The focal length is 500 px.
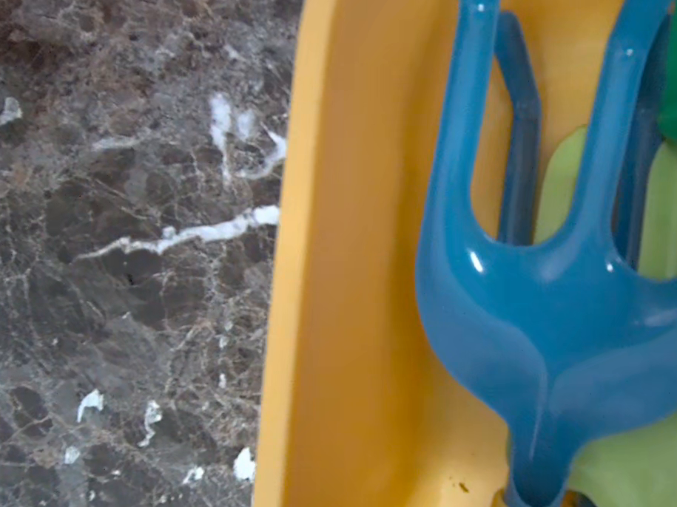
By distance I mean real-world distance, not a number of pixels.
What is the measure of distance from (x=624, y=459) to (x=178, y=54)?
0.182 metres

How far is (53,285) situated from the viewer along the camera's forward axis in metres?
0.211

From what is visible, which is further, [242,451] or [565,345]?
[242,451]

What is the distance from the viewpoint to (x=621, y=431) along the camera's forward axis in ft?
0.298

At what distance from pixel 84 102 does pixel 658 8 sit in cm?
18.9

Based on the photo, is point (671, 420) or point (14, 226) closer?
point (671, 420)

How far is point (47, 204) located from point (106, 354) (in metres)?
0.055

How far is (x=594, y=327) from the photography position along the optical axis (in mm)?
93

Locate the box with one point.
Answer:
[344, 353]

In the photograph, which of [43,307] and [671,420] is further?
[43,307]

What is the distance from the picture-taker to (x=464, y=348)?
0.334ft

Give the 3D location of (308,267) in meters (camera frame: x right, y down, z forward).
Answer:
(-0.004, 0.003, 0.090)

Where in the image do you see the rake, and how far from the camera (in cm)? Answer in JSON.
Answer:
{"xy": [561, 322], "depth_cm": 9.5}

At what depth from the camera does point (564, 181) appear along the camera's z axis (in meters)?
0.122

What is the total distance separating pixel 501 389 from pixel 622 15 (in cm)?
7.6

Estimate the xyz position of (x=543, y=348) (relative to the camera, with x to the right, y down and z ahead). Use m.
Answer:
(0.042, 0.018, 0.096)

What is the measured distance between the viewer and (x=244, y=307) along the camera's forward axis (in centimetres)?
17.6

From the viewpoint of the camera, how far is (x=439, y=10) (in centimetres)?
11.0

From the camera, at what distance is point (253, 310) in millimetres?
174
